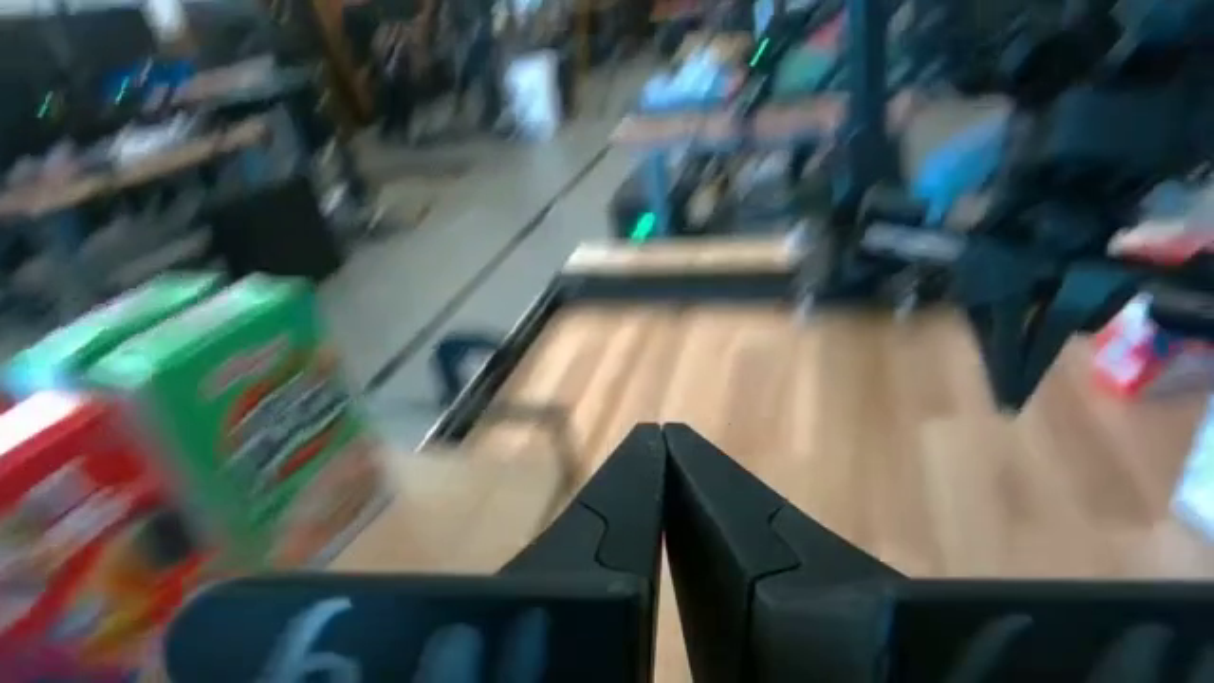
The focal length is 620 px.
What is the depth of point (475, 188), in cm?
490.9
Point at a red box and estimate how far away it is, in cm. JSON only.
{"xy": [103, 558], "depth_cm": 19.8}
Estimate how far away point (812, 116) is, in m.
1.663
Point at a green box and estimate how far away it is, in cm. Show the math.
Location: (230, 382)
Edges: (177, 476), (346, 386)
Span in the image = √((346 - 177)² + (476 - 386)²) = 191 px
Real span ≈ 7.4 cm
Depth = focal length × real span / span in the image = 620 × 7.4 / 191 = 24.0 cm
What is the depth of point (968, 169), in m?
1.833
